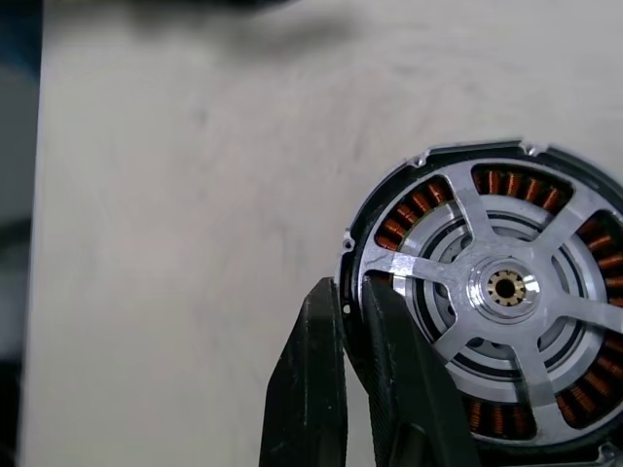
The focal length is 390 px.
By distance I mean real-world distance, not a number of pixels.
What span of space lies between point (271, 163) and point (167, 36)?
98 millimetres

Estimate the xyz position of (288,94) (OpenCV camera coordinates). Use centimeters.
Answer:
(-0.9, -6.2, 17.4)

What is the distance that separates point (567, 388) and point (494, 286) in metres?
0.03

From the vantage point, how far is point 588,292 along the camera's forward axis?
0.09 m

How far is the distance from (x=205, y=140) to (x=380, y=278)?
0.12 m

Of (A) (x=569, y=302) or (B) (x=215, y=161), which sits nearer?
(A) (x=569, y=302)

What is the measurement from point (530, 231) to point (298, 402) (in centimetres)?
7.2

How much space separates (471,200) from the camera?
9.4cm

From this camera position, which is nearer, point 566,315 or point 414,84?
point 566,315

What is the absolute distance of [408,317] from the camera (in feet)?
0.26

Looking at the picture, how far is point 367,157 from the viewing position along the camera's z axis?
16.0cm

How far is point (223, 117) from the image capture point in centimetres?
18.1

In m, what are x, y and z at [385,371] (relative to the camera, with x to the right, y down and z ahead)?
(0.014, 0.026, 0.069)

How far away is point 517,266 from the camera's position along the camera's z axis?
0.09m

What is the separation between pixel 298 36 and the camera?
18.0 cm

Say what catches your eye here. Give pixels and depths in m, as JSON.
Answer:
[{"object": "spoked rotor", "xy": [491, 292], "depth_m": 0.091}, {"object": "motor housing", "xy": [438, 160], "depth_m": 0.097}]

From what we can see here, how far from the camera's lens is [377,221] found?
0.10 meters

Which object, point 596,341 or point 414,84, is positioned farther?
point 414,84
